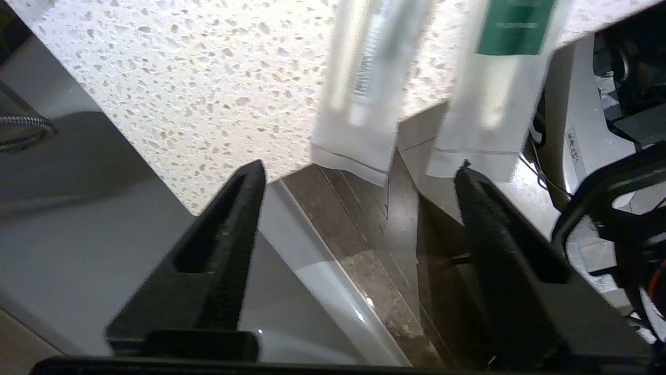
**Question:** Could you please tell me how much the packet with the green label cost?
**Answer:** Can't tell from the photo.

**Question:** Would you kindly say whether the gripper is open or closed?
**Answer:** It is open.

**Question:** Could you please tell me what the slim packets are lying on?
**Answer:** The slim packets are lying on a pale speckled counter.

**Question:** Estimate the distance from the camera to the green label near (517, 29). Roughly is fine.
**Answer:** 128mm.

**Question:** Please compute the straight-line distance between the slim toothbrush packet near (364, 78) and the spot at pixel (130, 130). Roughly is fine.
**Answer:** 135mm.

